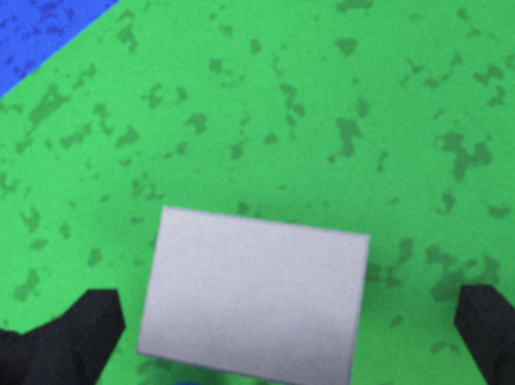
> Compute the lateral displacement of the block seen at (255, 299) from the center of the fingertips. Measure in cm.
The side-to-side move that centers the gripper on the block seen at (255, 299) is 0.9 centimetres left.
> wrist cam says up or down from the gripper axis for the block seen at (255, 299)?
As shown by the wrist cam, the gripper reaches the block seen at (255, 299) in aim by moving up.
